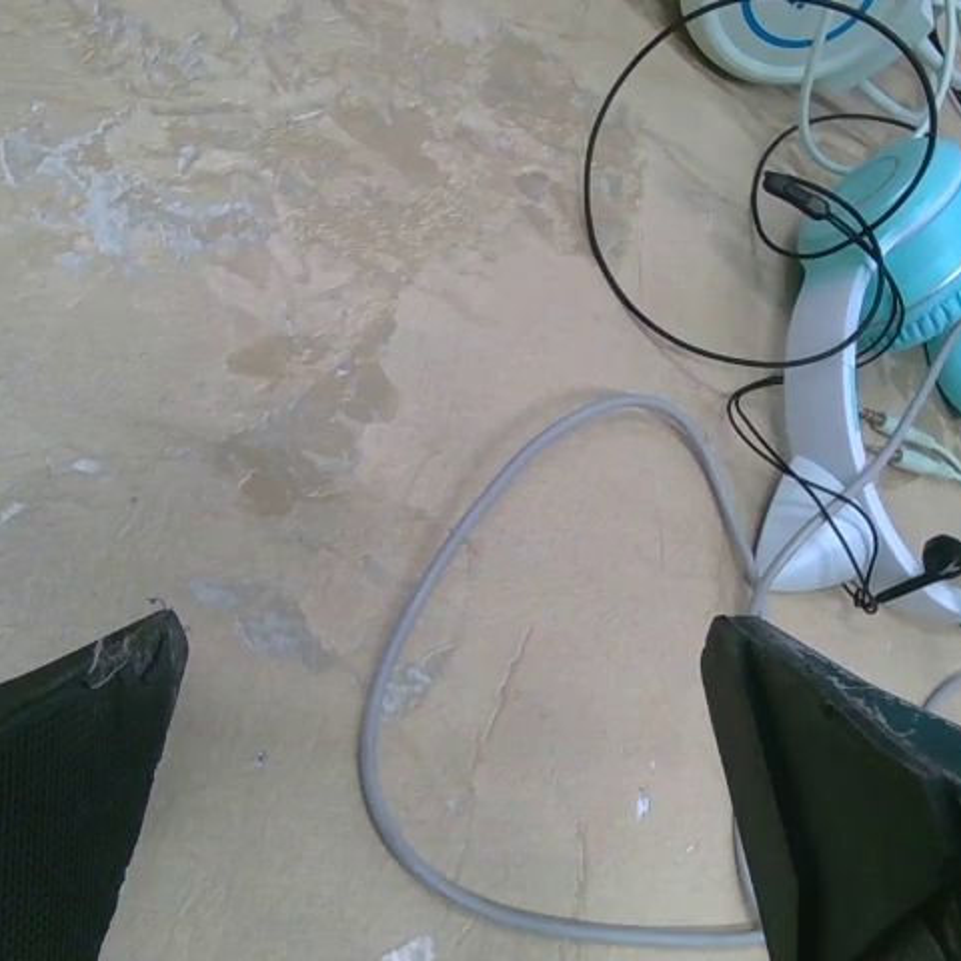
Is the headphones seen at column 957, row 239 left or right of the robot hand? -> right
How far ahead along the tool axis is the headphones seen at column 957, row 239 from the TCP? (in m) Round it. Number only. -> 0.19
